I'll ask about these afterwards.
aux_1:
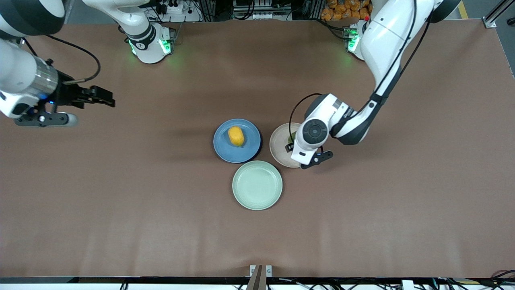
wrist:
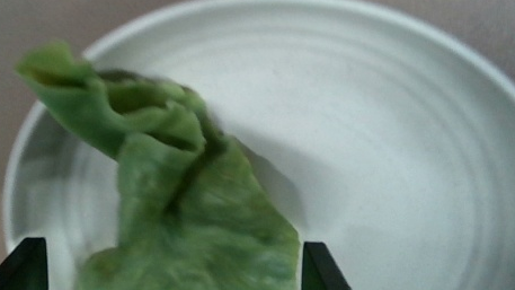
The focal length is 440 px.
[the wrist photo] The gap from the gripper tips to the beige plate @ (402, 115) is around 10 cm.
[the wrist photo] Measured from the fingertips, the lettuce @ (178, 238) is 2 cm away.
